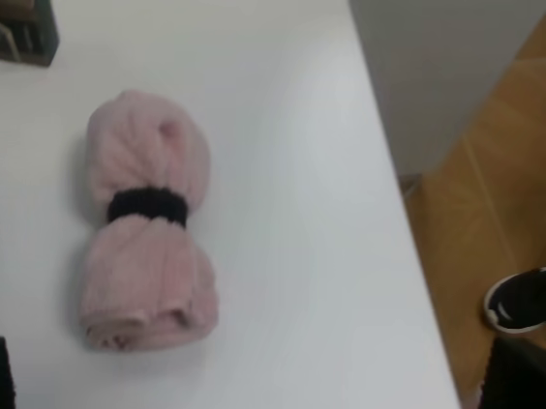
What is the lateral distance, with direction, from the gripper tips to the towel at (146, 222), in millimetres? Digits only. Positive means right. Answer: -61
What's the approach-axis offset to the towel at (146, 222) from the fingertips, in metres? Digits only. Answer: 0.257
